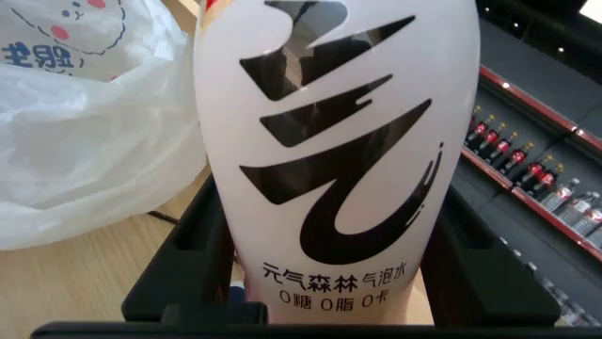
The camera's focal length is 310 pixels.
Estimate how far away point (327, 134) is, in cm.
6.1
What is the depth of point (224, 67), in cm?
6.1
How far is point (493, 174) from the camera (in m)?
1.53
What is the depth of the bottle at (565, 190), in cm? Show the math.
Real span ≈ 18.8 cm
Endpoints: (545, 207), (578, 180)
Apparent span = √((578 - 545)² + (207 - 180)²) = 43 px
Depth = focal length × real span / apparent span = 310 × 18.8 / 43 = 135.5 cm
